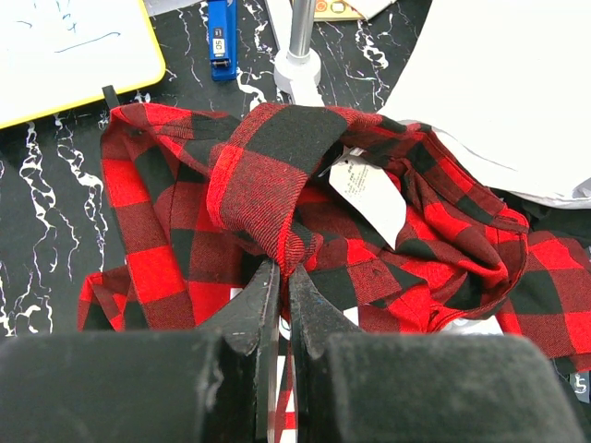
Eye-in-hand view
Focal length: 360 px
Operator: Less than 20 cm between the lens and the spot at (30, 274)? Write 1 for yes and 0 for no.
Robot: 0
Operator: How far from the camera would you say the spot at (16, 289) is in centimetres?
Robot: 37.3
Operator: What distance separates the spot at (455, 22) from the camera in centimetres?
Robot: 44.2
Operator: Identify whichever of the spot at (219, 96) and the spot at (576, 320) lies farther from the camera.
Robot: spot at (219, 96)
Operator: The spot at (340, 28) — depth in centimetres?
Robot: 48.9
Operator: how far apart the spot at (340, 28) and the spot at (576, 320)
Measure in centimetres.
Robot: 43.1
